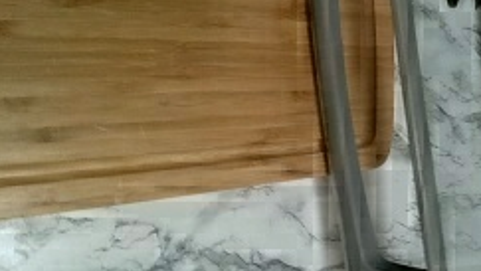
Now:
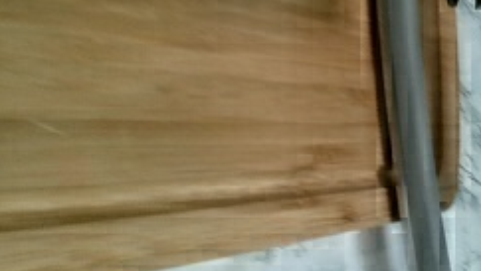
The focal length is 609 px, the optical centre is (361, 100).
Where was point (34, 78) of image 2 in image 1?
[93, 105]
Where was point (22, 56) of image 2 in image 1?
[87, 95]
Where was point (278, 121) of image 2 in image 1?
[238, 115]
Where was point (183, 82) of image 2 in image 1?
[175, 98]
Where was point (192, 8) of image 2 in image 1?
[180, 56]
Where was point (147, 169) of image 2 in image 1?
[155, 146]
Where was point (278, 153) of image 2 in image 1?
[239, 134]
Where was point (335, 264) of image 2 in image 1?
[295, 200]
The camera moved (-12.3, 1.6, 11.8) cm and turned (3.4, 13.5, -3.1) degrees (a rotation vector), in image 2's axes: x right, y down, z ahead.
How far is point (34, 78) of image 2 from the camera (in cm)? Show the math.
Same point in image 1: (93, 105)
Lens distortion: small
Corrected for the turn = (93, 105) rotated by (-3.4, -13.5, 3.1) degrees = (-104, 124)
Disparity in x = -104 - 34 = -138 px
Pixels from centre = -104 - 361 = -465 px
Depth = (focal length * move right - pixels from centre * move ahead) / disparity = (609 * (-12.3) - (-465) * 11.8) / (-138) = (-7490.7 - (-5487)) / (-138) = -2003.7 / (-138) = 14.5 cm
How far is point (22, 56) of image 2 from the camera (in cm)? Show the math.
Same point in image 1: (87, 95)
Lens distortion: small
Corrected for the turn = (87, 95) rotated by (-3.4, -13.5, 3.1) degrees = (-111, 112)
Disparity in x = -111 - 22 = -133 px
Pixels from centre = -111 - 361 = -472 px
Depth = (focal length * move right - pixels from centre * move ahead) / disparity = (609 * (-12.3) - (-472) * 11.8) / (-133) = (-7490.7 - (-5569.6)) / (-133) = -1921.1 / (-133) = 14.4 cm
